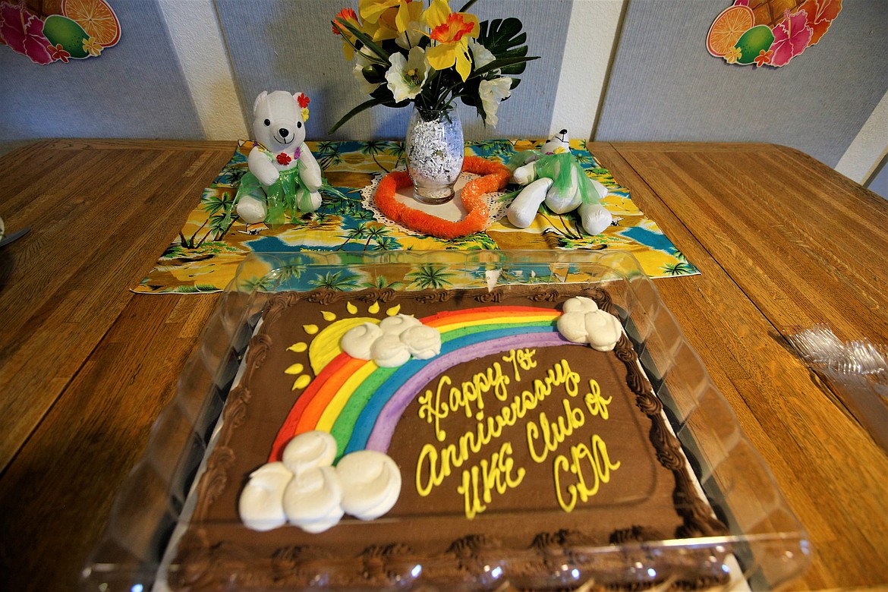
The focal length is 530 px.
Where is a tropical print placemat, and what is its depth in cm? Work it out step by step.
Pixel: (363, 232)
Edge pixels: (172, 241), (643, 215)
Size in pixels = √((643 - 172)² + (241 - 215)²) = 472 px
Real size ≈ 62.4 cm
Distance from the camera = focal length · real size / size in pixels = 530 · 62.4 / 472 = 70.1 cm
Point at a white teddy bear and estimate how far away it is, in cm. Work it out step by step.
Pixel: (280, 162)
Edge pixels: (275, 222), (285, 90)
Size in pixels = √((285 - 275)² + (222 - 90)²) = 132 px
Real size ≈ 17.1 cm
Distance from the camera = focal length · real size / size in pixels = 530 · 17.1 / 132 = 68.7 cm
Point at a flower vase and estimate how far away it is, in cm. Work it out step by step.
Pixel: (434, 153)
Edge pixels: (433, 110), (433, 203)
Size in pixels = 203 - 110 = 93 px
Real size ≈ 12.4 cm
Distance from the camera = focal length · real size / size in pixels = 530 · 12.4 / 93 = 70.7 cm
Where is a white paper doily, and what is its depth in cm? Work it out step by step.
Pixel: (437, 210)
Edge pixels: (360, 202), (508, 205)
Size in pixels = √((508 - 360)² + (205 - 202)²) = 148 px
Real size ≈ 21.1 cm
Distance from the camera = focal length · real size / size in pixels = 530 · 21.1 / 148 = 75.6 cm
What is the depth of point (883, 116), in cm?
101.9
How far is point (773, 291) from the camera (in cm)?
63.9
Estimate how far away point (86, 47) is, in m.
0.828
